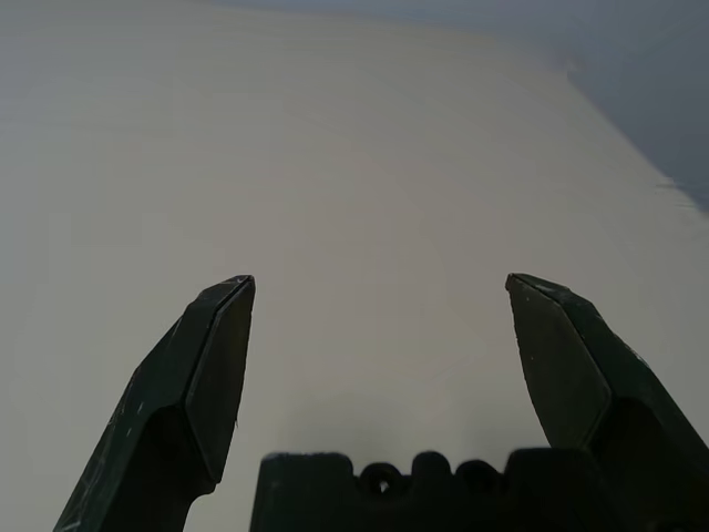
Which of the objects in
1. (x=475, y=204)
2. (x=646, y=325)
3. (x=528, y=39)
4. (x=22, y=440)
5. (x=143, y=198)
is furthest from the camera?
(x=528, y=39)

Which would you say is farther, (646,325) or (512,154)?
(512,154)

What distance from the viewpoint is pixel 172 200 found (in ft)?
1.053

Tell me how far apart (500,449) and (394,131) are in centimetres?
31.6

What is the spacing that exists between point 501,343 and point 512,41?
553 millimetres

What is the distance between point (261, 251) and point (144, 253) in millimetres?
75

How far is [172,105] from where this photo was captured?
16.14 inches

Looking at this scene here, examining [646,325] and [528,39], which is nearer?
[646,325]

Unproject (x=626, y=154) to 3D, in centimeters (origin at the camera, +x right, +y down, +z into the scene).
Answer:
(29.2, -11.7, 45.5)

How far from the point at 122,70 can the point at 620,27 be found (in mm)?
619

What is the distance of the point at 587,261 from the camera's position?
31.9cm

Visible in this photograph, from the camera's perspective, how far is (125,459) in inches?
2.67

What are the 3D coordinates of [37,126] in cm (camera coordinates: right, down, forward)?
(-26.3, -11.8, 36.6)

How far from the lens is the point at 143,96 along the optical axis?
416mm

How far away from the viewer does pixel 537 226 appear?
0.346m

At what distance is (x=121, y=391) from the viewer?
0.205 meters

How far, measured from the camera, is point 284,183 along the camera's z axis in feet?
1.149

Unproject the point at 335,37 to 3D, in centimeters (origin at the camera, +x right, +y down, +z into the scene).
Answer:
(-1.8, -31.0, 58.8)

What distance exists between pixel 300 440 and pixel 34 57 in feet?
1.646

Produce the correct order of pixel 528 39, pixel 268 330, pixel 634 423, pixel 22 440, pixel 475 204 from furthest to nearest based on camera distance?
pixel 528 39 → pixel 475 204 → pixel 268 330 → pixel 22 440 → pixel 634 423

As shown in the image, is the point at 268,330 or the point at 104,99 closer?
the point at 268,330

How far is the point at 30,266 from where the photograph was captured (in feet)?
0.864

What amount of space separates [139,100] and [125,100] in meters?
0.012
